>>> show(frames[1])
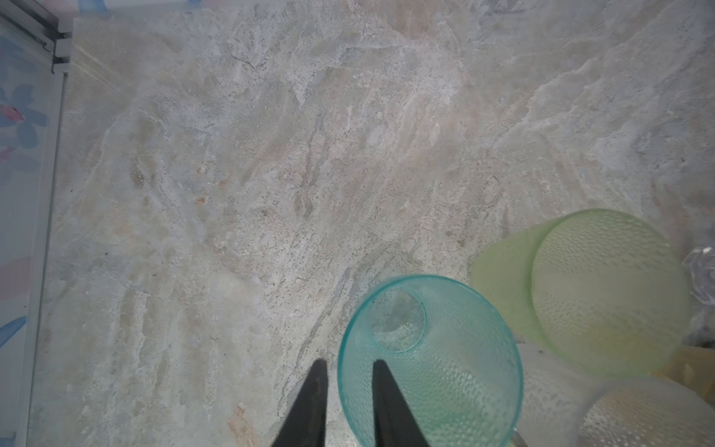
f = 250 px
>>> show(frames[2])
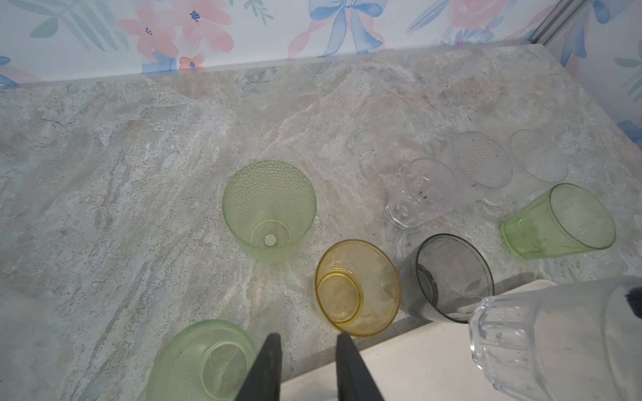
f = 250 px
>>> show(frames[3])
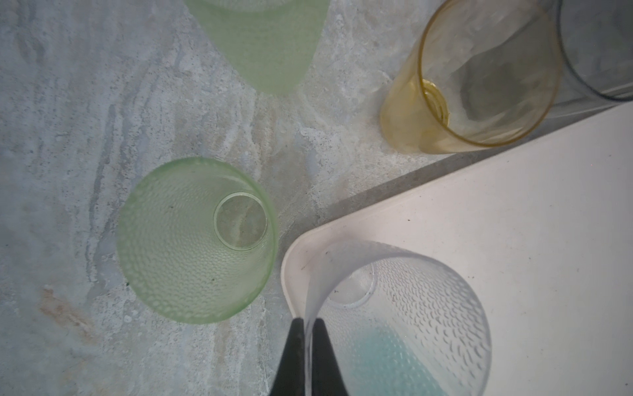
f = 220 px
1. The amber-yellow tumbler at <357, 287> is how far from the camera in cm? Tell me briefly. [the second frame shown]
28.7 centimeters.
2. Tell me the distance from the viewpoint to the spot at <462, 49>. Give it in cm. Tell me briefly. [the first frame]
Close to 25.1 centimeters.
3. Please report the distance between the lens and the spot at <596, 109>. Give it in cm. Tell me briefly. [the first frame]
Maybe 23.7 centimeters.
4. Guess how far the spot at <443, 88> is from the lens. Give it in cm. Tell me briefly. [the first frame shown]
24.7 centimeters.
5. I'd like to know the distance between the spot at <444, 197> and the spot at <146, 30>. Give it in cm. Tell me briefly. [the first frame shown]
Approximately 35.9 centimeters.
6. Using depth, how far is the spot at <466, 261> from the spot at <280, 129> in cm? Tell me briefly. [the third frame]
The distance is about 19.0 centimeters.
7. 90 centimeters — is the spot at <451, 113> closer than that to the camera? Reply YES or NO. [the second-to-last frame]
YES.
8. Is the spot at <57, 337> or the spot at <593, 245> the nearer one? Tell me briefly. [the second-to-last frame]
The spot at <57, 337>, I think.
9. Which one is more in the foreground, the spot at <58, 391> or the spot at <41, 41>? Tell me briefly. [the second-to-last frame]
That's the spot at <58, 391>.
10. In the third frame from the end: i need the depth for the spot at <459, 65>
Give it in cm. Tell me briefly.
Looks like 24.9 centimeters.
